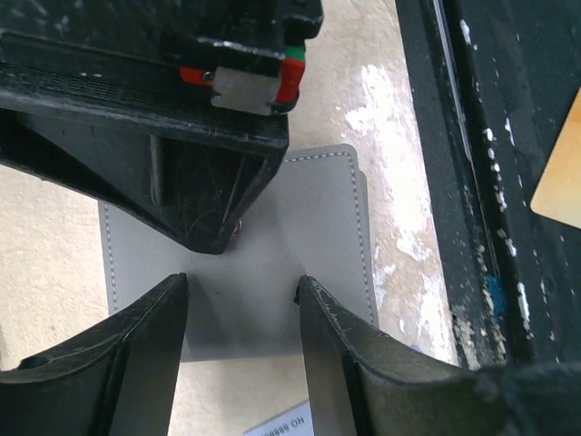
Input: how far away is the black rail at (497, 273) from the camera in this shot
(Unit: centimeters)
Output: About 17.0 centimeters.
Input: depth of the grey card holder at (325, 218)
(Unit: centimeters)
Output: The camera is 15.8 centimeters from the grey card holder at (325, 218).
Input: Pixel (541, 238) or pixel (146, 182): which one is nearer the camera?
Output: Pixel (146, 182) is nearer.
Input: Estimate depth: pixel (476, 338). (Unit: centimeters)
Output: It's 17.4 centimeters away.
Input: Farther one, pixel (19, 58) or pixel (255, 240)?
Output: pixel (255, 240)
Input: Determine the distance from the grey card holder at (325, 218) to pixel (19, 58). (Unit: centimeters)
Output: 11.8 centimeters or so.
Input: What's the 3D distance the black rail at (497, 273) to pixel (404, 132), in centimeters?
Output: That's roughly 7.1 centimeters.
